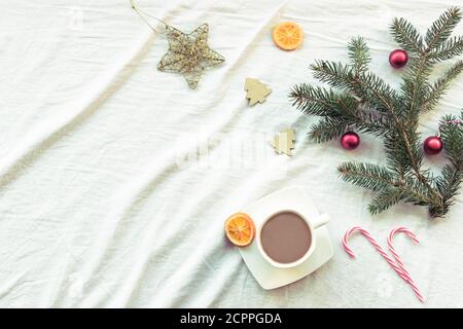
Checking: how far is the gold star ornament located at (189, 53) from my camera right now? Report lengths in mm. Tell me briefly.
Around 1179 mm.
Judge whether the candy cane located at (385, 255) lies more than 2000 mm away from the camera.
no
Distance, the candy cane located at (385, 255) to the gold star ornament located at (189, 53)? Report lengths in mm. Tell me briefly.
approx 413 mm
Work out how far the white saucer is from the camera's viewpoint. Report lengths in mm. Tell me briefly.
1131 mm.
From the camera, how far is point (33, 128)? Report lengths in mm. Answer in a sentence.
I'd say 1165 mm.
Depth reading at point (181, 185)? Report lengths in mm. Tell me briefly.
1159 mm, roughly.
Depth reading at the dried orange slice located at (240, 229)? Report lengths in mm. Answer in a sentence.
I'd estimate 1122 mm.
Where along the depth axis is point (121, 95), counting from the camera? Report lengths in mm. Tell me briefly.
Depth: 1177 mm.
